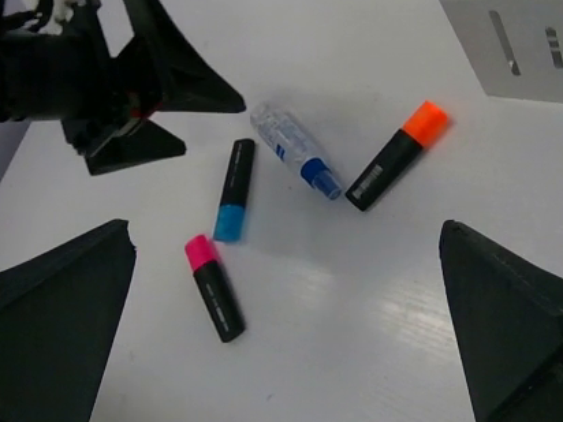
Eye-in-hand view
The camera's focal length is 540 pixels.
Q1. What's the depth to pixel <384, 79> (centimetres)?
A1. About 47.8 cm

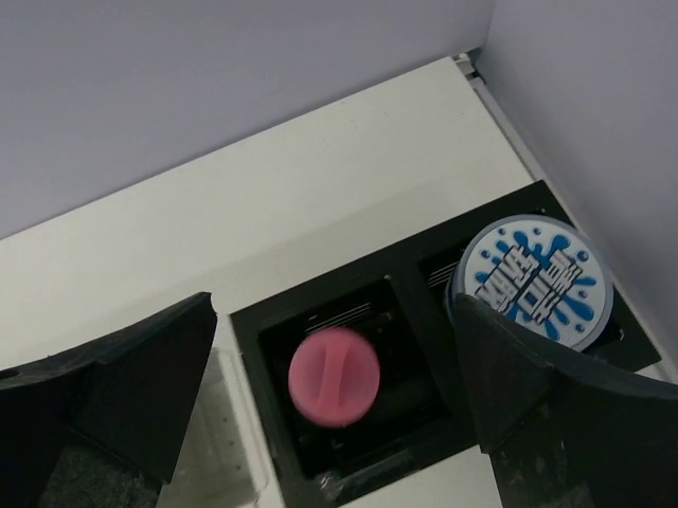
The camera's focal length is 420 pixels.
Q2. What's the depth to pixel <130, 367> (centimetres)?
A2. About 9.3 cm

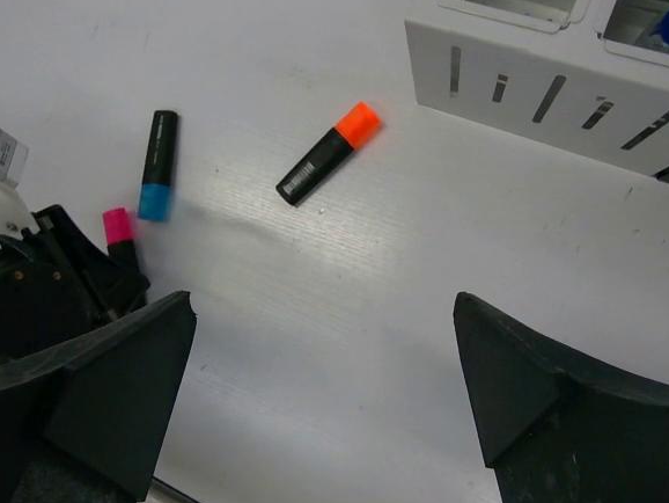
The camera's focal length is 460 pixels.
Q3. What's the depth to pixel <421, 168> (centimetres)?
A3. About 37.6 cm

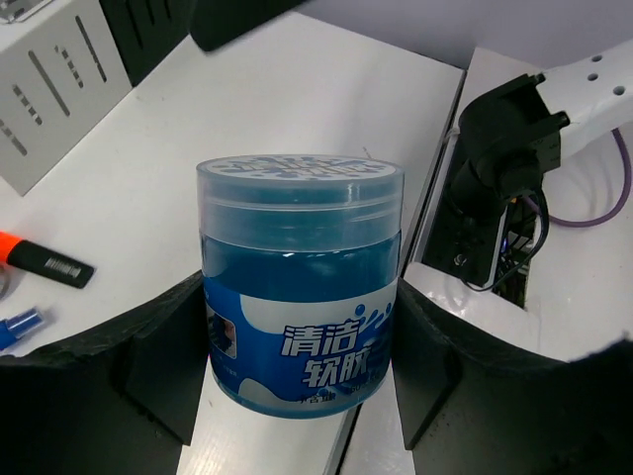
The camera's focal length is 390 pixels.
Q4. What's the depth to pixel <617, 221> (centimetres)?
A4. About 46.9 cm

